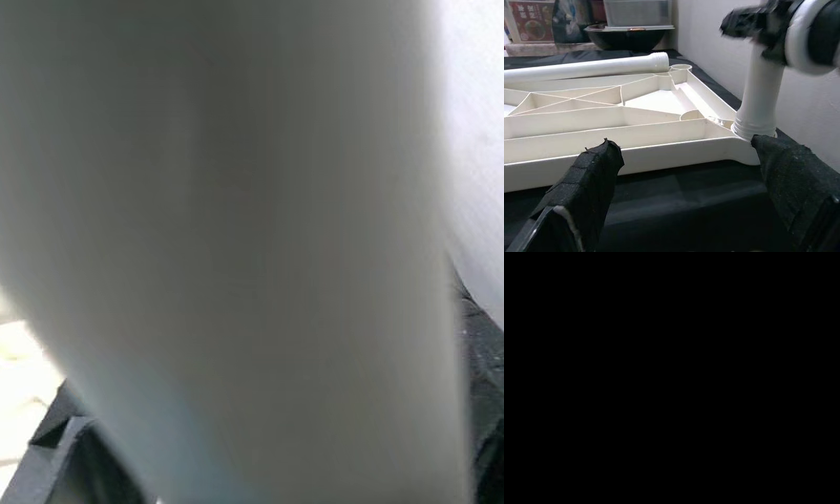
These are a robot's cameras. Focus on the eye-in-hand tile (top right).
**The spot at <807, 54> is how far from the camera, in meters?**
0.156 m

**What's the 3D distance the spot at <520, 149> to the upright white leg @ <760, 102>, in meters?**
0.277 m

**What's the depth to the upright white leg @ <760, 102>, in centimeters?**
23.8 cm

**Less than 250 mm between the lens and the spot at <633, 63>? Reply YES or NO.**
NO

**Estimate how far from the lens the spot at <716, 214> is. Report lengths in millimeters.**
208 mm

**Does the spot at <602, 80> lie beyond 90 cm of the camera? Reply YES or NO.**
NO

